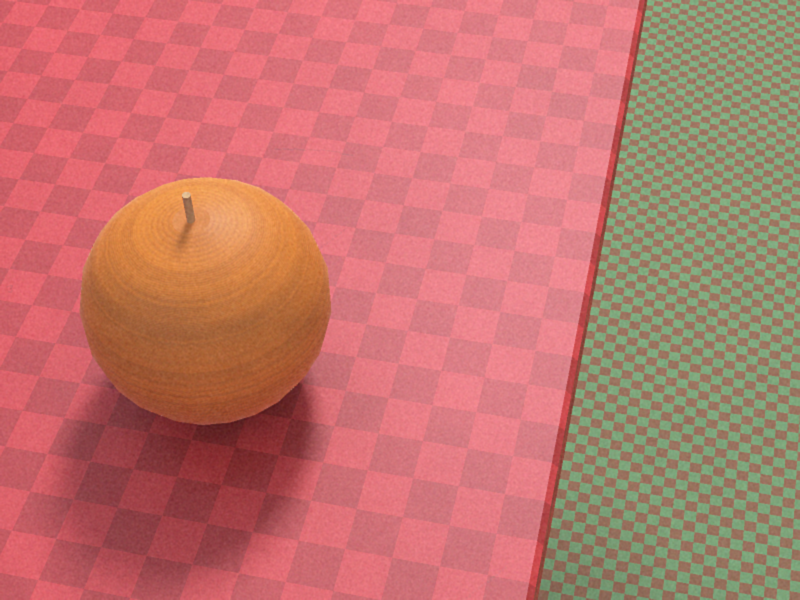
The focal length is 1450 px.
How much more remote from the camera is the spot at column 735, row 367 than the spot at column 284, row 255? In mm, please. Answer in JSON.
Answer:
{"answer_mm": 1082}
what is distance of the spot at column 532, row 202 to the camera
In mm, please. Answer in JSON.
Answer:
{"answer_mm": 514}
Camera distance of the spot at column 728, row 435? In mm, please. Answer in JSON.
Answer:
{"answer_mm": 1443}
Straight-line distance, the spot at column 588, row 241 to the spot at column 284, row 255? In mm, please. Answer in JSON.
Answer:
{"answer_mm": 129}
Distance from the spot at column 747, row 551 to the spot at column 735, row 367? In mm, please. Answer in JSON.
Answer:
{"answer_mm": 220}
Give the depth of the spot at column 747, row 551 relative to the camera. In mm, please. Answer in JSON.
Answer:
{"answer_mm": 1356}
